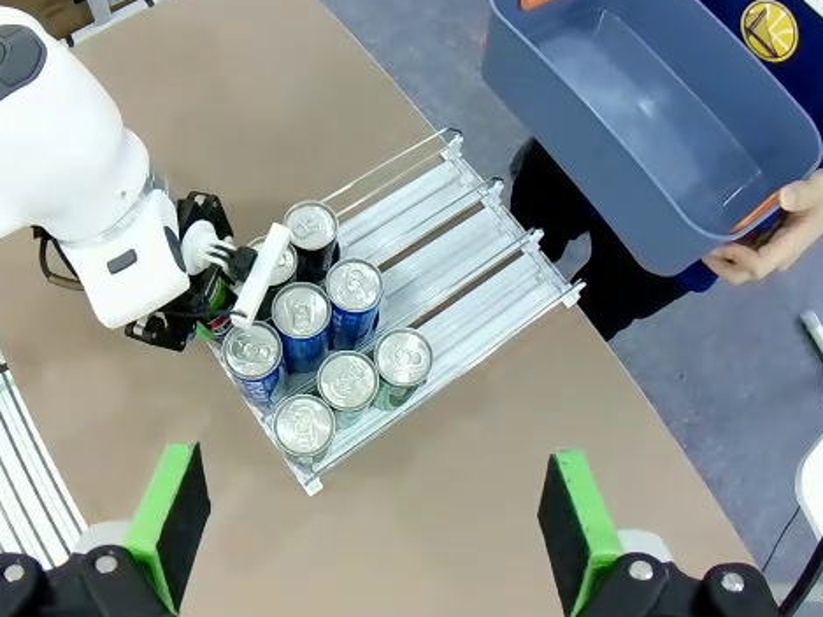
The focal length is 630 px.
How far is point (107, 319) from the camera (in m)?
0.387
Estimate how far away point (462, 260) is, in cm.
72.0
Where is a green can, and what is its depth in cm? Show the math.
Position in the image: (402, 354)
Opposite edges: (378, 368), (430, 368)
Size in the image = 430 − 378 = 52 px
Real size ≈ 4.5 cm
Distance from the camera = focal length × real size / size in the image = 630 × 4.5 / 52 = 54.5 cm
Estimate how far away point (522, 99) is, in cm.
52.0
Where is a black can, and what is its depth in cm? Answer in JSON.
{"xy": [313, 223], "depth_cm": 59.0}
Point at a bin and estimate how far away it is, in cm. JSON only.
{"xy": [648, 100], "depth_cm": 55.7}
